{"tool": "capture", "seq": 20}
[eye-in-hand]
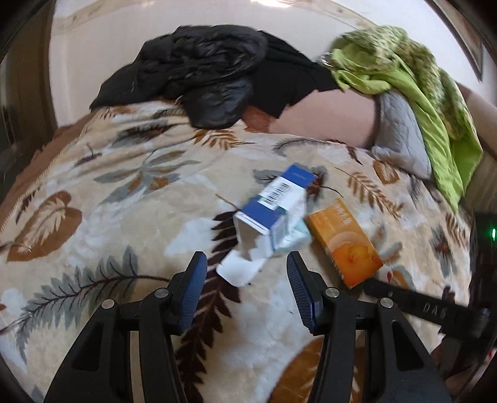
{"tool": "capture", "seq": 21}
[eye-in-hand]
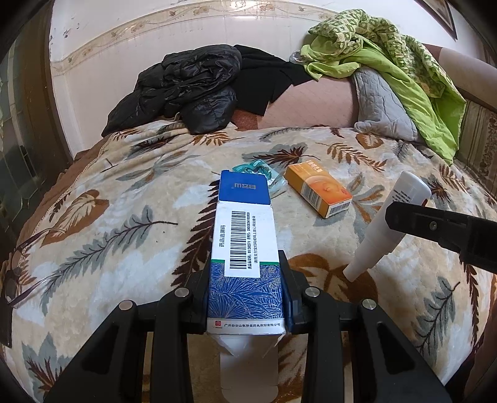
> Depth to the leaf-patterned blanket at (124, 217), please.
22.8 centimetres
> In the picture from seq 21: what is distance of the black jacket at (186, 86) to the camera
46.4 centimetres
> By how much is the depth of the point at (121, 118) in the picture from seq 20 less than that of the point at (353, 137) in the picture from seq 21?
12.7 centimetres
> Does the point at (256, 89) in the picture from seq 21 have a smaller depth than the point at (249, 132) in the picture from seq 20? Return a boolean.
False
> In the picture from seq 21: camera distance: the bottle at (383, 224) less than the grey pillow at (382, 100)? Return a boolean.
True
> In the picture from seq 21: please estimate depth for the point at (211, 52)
45.2 centimetres
